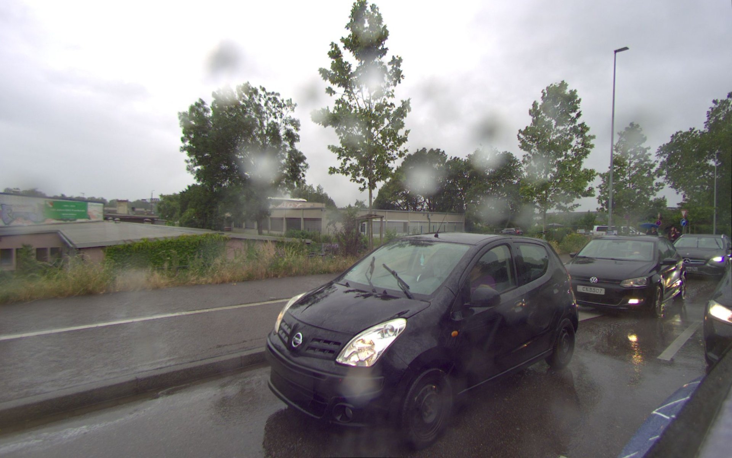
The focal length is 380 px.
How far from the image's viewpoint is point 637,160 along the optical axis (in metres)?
27.7

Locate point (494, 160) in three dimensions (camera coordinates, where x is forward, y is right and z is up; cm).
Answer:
(6362, 2237, 1037)

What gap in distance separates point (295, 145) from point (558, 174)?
25.8m

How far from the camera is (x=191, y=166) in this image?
35.3 metres

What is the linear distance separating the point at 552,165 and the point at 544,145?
2.21 meters

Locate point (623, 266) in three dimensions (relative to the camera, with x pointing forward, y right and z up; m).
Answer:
(6.75, 4.69, -0.72)

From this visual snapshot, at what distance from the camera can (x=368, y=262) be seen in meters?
3.98

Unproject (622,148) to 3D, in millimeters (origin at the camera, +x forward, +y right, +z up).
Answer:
(28034, 19361, 5403)

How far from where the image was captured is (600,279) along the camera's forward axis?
6.82 meters

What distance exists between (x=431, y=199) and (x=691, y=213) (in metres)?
45.1

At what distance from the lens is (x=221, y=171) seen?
107 ft

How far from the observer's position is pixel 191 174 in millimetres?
33872

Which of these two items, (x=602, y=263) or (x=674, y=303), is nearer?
(x=602, y=263)

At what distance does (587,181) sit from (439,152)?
55.8 meters

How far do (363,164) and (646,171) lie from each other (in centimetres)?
2440

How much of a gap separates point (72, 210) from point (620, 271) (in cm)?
5551

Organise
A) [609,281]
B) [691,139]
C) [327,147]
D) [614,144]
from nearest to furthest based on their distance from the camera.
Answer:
[609,281] → [327,147] → [614,144] → [691,139]

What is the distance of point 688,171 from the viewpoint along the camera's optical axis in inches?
1878

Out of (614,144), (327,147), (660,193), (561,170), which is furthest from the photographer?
(660,193)

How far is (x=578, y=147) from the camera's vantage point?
19.7 m

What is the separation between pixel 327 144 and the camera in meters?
13.3

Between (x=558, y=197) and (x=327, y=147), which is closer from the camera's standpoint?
(x=327, y=147)

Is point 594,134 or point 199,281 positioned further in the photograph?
point 594,134
